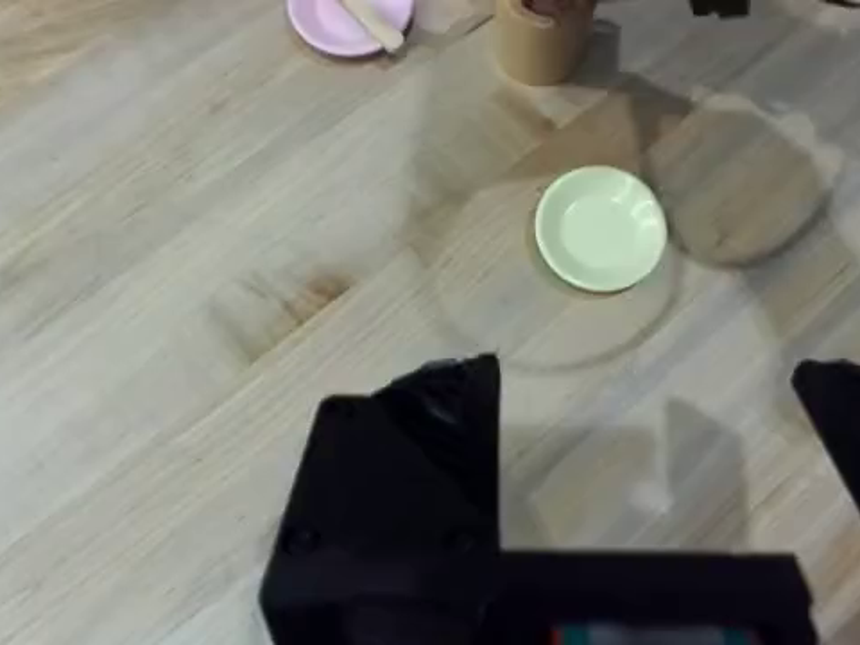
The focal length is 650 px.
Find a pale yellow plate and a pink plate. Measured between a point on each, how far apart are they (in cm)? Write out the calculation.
Pale yellow plate: at (601, 221), depth ≈ 39.9 cm
Pink plate: at (330, 29), depth ≈ 42.0 cm
Difference across the image ≈ 21.3 cm
Depth difference = 42.0 - 39.9 = 2.1 cm
Straight-line distance = √(difference across the image² + depth difference²) = √(21.3² + 2.1²) = 21.4 cm
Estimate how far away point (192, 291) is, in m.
0.38
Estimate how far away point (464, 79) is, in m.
0.42
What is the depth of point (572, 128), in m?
0.42
